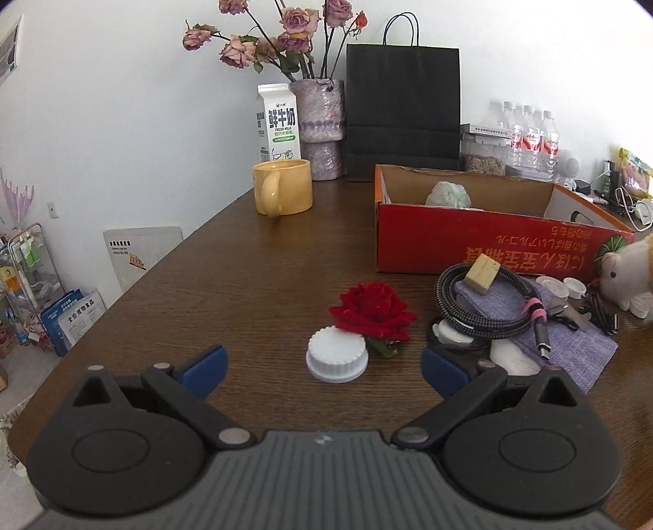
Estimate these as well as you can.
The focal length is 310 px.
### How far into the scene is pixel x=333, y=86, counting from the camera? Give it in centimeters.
57 cm

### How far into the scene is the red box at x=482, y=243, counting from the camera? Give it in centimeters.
26 cm

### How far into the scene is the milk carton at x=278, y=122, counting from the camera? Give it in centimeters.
58 cm

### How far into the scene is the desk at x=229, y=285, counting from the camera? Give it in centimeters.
29 cm

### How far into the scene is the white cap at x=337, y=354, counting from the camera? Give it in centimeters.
18 cm

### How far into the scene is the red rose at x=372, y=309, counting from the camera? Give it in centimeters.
20 cm

